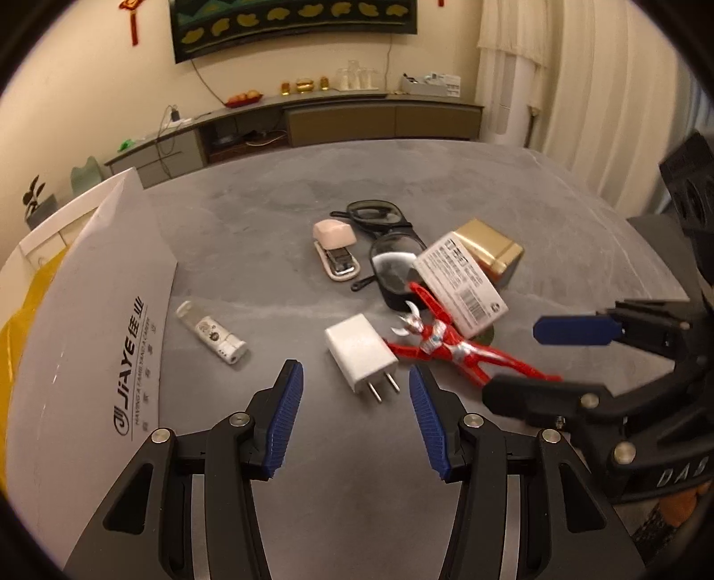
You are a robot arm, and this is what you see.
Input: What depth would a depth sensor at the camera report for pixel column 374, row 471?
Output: 13.4 cm
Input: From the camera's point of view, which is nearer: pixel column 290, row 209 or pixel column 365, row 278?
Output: Pixel column 365, row 278
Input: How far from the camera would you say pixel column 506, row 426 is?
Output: 14.4 cm
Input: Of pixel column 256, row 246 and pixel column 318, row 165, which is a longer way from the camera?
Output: Pixel column 318, row 165
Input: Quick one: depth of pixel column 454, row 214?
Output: 30.1 cm
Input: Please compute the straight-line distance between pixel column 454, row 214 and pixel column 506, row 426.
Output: 24.0 cm
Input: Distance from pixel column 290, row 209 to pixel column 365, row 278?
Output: 14.9 cm
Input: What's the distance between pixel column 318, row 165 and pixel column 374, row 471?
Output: 41.9 cm
